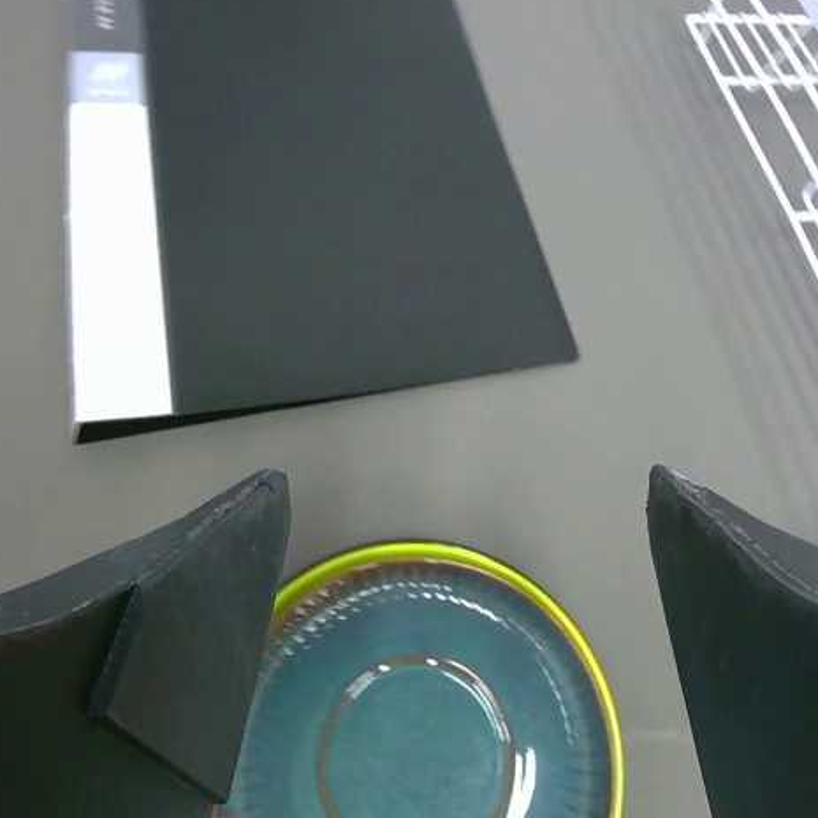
(1) How far is the teal plate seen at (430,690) from where the picture was taken? A rough figure will do.
Solution: ~251 mm
(2) Is it a move to the right to line the TCP up with the teal plate?
Solution: No
